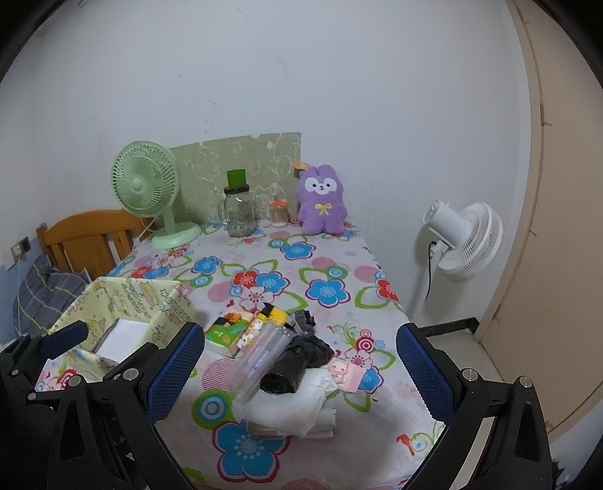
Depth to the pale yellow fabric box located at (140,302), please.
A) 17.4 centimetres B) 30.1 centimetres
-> B) 30.1 centimetres
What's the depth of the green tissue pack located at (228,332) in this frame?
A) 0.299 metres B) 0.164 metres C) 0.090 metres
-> A) 0.299 metres
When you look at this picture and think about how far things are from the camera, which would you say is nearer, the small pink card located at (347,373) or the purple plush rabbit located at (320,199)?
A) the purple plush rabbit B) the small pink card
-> B) the small pink card
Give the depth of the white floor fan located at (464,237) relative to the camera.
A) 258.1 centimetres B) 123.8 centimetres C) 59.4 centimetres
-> C) 59.4 centimetres
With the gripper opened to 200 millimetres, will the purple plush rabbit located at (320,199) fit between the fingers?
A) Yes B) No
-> A) Yes
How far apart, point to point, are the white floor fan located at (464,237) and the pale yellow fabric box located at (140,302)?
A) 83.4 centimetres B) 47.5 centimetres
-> A) 83.4 centimetres
